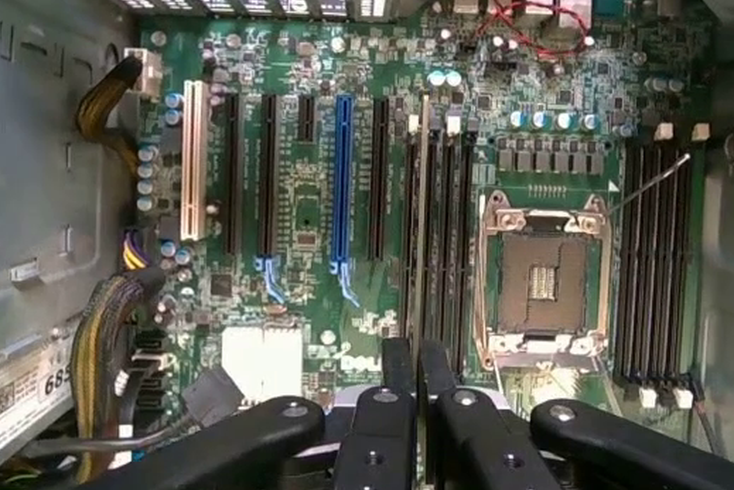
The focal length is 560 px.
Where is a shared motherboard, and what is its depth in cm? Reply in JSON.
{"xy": [354, 186], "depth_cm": 31.2}
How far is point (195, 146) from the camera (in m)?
0.29
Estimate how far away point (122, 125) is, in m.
0.30
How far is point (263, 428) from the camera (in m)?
0.10
